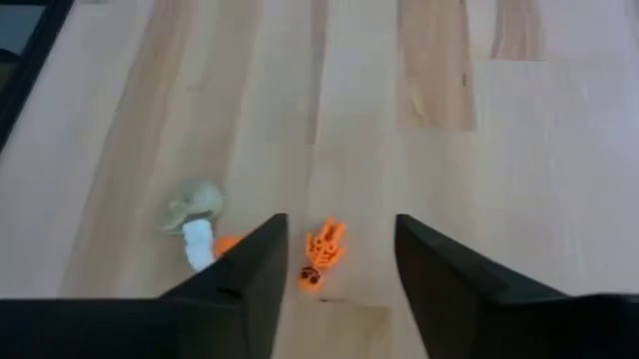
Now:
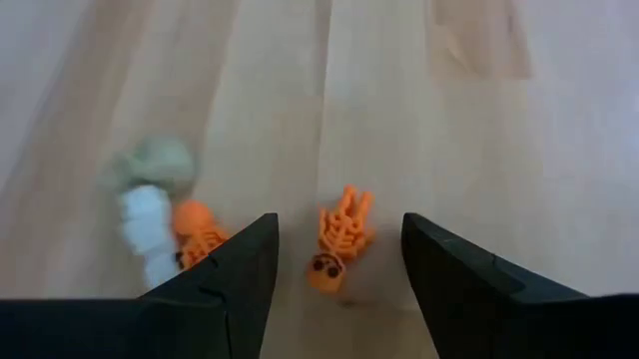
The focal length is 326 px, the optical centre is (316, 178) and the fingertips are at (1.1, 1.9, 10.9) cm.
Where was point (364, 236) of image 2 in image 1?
[337, 254]
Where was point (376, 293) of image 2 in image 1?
[347, 293]
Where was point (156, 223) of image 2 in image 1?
[205, 247]
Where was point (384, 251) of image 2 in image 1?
[353, 264]
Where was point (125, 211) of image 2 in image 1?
[182, 239]
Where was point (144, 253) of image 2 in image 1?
[197, 268]
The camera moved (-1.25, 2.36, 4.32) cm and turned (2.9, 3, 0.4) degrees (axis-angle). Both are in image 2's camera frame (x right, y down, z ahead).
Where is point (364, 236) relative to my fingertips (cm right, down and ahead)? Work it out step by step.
Same point in image 1: (337, 254)
Lens distortion: small
Without the rotation = (337, 254) rotated by (-2.9, -3, -0.4) degrees = (321, 271)
Shift in x = 321 − 364 = -43 px
Pixels from centre = 321 − 316 = 5 px
Depth = (focal length × move right − pixels from centre × move ahead) / shift = (326 × (-1.25) − 5 × 4.32) / (-43) = (-407.5 − 21.6) / (-43) = -429.1 / (-43) = 10.0 cm
Right of the camera = (x − centre x) × depth / focal length = (364 − 316) × 10.0 / 326 = 1.5 cm
Down from the camera = (y − centre y) × depth / focal length = (236 − 178) × 10.0 / 326 = 1.8 cm
Offset = (right, down, depth) − fingertips = (1.5, 1.8, 10.0) − (1.1, 1.9, 10.9) = (0.4, -0.1, -0.9) cm
Between the fingers? yes
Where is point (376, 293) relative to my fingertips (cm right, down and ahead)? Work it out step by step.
Same point in image 1: (347, 293)
Lens distortion: small
Without the rotation = (347, 293) rotated by (-2.9, -3, -0.4) degrees = (331, 311)
Shift in x = 331 − 376 = -45 px
Pixels from centre = 331 − 316 = 15 px
Depth = (focal length × move right − pixels from centre × move ahead) / shift = (326 × (-1.25) − 15 × 4.32) / (-45) = (-407.5 − 64.8) / (-45) = -472.3 / (-45) = 10.5 cm
Right of the camera = (x − centre x) × depth / focal length = (376 − 316) × 10.5 / 326 = 1.9 cm
Down from the camera = (y − centre y) × depth / focal length = (293 − 178) × 10.5 / 326 = 3.7 cm
Offset = (right, down, depth) − fingertips = (1.9, 3.7, 10.5) − (1.1, 1.9, 10.9) = (0.8, 1.8, -0.4) cm
Between the fingers? maybe
